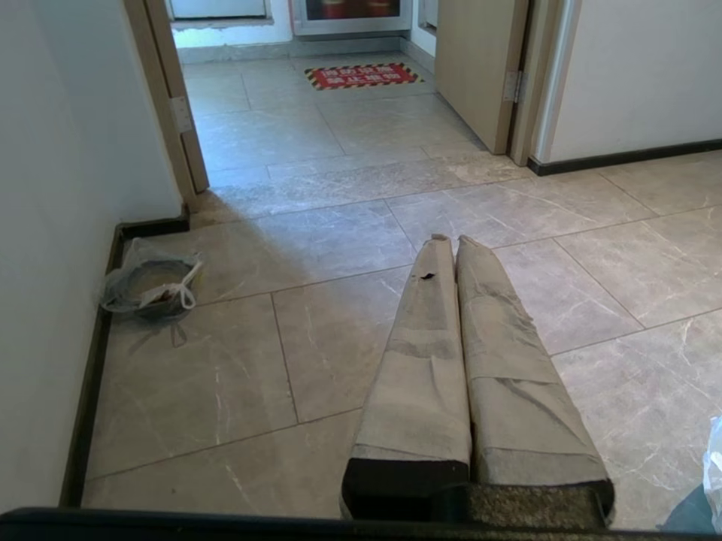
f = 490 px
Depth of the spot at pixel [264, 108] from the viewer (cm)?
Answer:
237.3
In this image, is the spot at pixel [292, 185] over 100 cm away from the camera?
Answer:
Yes
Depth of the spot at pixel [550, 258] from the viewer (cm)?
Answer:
134.1
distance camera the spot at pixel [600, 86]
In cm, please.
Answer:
161.1
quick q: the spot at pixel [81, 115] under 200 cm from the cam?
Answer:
Yes
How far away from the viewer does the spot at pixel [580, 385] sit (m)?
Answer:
0.981
